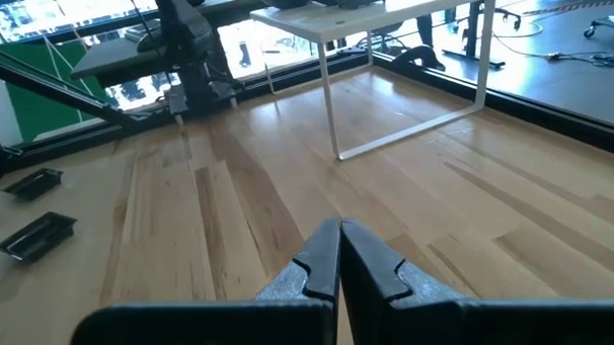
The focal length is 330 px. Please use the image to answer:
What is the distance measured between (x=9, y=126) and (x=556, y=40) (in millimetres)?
4975

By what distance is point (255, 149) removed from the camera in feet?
1.586

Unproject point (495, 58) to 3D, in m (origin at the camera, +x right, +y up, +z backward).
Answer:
(1.740, 1.054, -3.000)

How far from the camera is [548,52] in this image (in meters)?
2.909

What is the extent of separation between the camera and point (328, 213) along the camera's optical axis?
1.087 feet

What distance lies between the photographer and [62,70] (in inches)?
103.17

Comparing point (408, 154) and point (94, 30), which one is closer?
point (408, 154)

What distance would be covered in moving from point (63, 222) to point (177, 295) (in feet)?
0.689

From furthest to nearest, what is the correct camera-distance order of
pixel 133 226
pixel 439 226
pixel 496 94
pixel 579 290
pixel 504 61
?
pixel 504 61 → pixel 496 94 → pixel 133 226 → pixel 439 226 → pixel 579 290

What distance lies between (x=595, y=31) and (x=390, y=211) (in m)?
4.024

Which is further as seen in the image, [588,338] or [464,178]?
[464,178]

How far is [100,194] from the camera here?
17.79 inches

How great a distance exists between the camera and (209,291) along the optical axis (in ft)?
0.904

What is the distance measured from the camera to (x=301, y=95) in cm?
63.6

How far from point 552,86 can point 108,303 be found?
292.0cm

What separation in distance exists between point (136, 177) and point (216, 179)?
13.5 centimetres

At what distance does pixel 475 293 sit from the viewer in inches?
9.04

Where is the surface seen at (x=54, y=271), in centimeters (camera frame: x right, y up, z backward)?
(-25.7, -10.1, -33.3)

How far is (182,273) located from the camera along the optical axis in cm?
29.9

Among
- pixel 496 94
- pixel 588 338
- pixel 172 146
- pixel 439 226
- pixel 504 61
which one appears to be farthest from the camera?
pixel 504 61

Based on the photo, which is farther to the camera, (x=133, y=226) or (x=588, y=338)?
(x=133, y=226)

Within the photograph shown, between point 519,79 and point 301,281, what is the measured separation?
10.119 feet

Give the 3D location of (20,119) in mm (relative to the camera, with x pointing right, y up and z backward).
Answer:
(-2472, 454, -2841)
